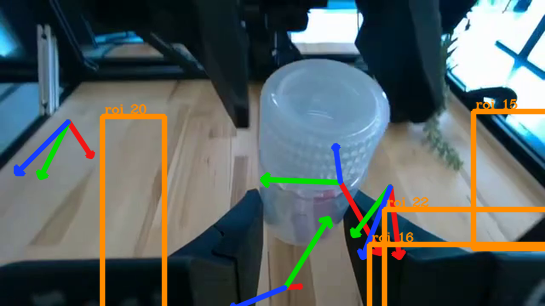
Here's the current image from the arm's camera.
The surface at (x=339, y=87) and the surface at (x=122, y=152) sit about 0.406 m from each other.
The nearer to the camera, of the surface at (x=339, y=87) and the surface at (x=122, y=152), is the surface at (x=339, y=87).
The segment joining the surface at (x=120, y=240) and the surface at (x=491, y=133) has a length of 0.553 m.
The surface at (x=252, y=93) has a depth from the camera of 0.523 m.
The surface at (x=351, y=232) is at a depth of 0.091 m.
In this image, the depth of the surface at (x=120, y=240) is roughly 0.302 m.
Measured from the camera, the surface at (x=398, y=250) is 0.063 m away.
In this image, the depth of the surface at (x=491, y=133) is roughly 0.442 m.
